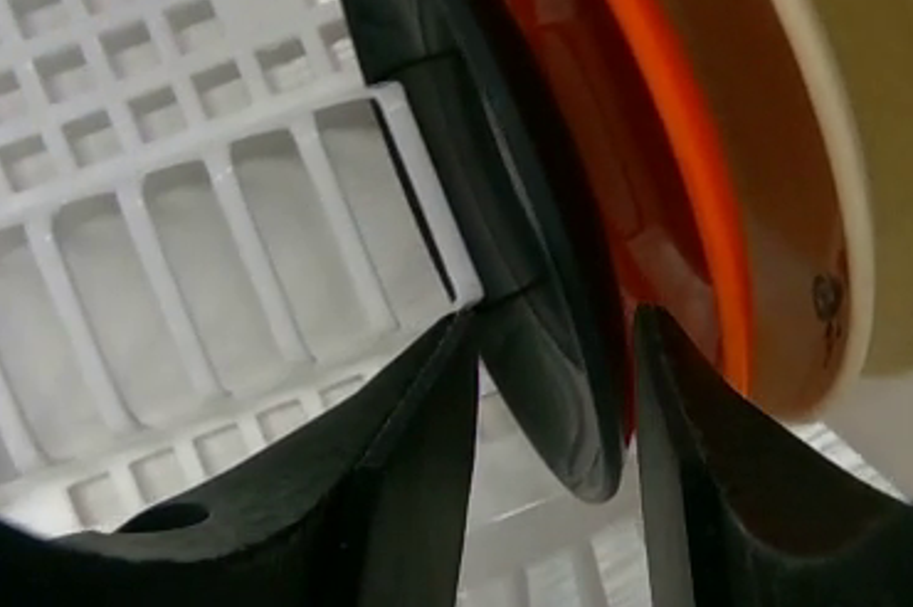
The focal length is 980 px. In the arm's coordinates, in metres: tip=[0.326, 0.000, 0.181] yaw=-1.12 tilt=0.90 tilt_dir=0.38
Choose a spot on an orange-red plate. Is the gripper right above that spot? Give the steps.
Orange-red plate: at (623, 25)
Where the gripper would land: (553, 325)
Gap right in the picture ~ 0.011 m
Gap up in the picture ~ 0.047 m
Picture right, in the arm's axes = (cos(yaw), sin(yaw)) = (cos(-1.12), sin(-1.12)) = (0.436, -0.900)
Picture up, in the arm's axes = (-sin(yaw), cos(yaw)) = (0.900, 0.436)
Move = gap right * picture right + gap up * picture up = 0.011 * (0.436, -0.900) + 0.047 * (0.900, 0.436) = (0.047, 0.011) m
Target = tip + move = (0.326, 0.000) + (0.047, 0.011) = (0.373, 0.011) m
Distance to move = sqrt(0.047**2 + 0.011**2) = 0.048 m
Lined up (within 0.02 m)? 0.048 >= 0.02, so no
